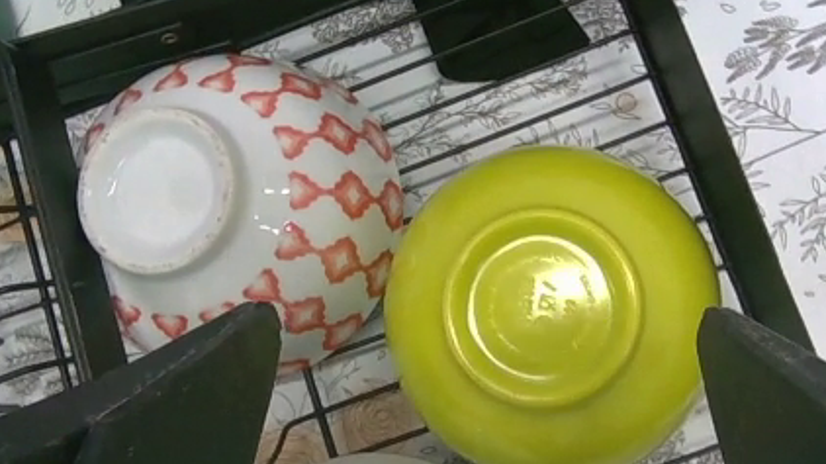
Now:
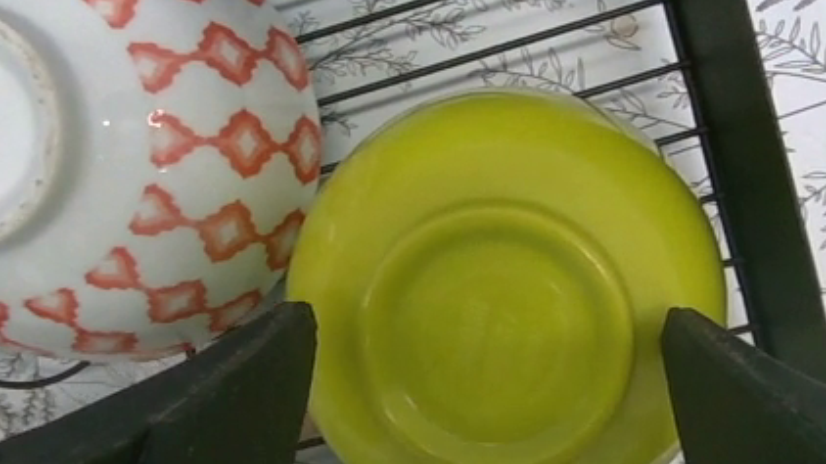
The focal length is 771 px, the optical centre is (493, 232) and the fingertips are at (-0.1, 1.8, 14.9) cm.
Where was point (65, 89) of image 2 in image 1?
[235, 156]
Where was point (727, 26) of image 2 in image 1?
[694, 89]
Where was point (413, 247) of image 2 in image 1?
[477, 241]
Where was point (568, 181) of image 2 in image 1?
[581, 190]
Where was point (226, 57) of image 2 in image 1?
[336, 135]
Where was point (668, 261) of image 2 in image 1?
[667, 250]
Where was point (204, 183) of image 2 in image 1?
[325, 221]
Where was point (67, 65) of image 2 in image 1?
[235, 141]
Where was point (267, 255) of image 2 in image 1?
[367, 283]
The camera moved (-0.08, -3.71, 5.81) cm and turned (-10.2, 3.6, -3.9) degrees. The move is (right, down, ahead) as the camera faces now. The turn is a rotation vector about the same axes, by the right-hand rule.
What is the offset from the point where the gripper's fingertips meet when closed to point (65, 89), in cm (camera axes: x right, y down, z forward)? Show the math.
In image 1: (235, 156)
Lens distortion: small
With the camera's turn undone = (235, 156) rotated by (10.2, -3.6, 3.9) degrees = (180, -11)
Parallax in x = 180 - 65 = 115 px
Pixels from centre = 180 - 493 = -313 px
Depth = (focal length * move right - pixels from centre * move ahead) / parallax = (771 * (-0.08) - (-313) * 5.81) / 115 = (-61.68 - (-1818.53)) / 115 = 1756.85 / 115 = 15.3 cm
Right of the camera = (x - centre x) * depth / focal length = (65 - 493) * 15.3 / 771 = -8.5 cm
Down from the camera = (y - centre y) * depth / focal length = (89 - 232) * 15.3 / 771 = -2.8 cm
Offset = (right, down, depth) - fingertips = (-8.5, -2.8, 15.3) - (-0.1, 1.8, 14.9) = (-8.4, -4.6, 0.4) cm
Would closing now pinch that exact spot? no
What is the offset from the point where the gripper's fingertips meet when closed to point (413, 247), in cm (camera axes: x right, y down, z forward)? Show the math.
In image 1: (477, 241)
Lens distortion: small
With the camera's turn undone = (477, 241) rotated by (10.2, -3.6, 3.9) degrees = (432, 100)
Parallax in y = 100 - 247 = -147 px
Pixels from centre = 100 - 232 = -132 px
Depth = (focal length * move down - pixels from centre * move ahead) / parallax = (771 * (-3.71) - (-132) * 5.81) / (-147) = (-2860.41 - (-766.92)) / (-147) = -2093.49 / (-147) = 14.2 cm
Right of the camera = (x - centre x) * depth / focal length = (413 - 493) * 14.2 / 771 = -1.5 cm
Down from the camera = (y - centre y) * depth / focal length = (247 - 232) * 14.2 / 771 = 0.3 cm
Offset = (right, down, depth) - fingertips = (-1.5, 0.3, 14.2) - (-0.1, 1.8, 14.9) = (-1.4, -1.5, -0.7) cm
Would closing now pinch that exact spot? maybe
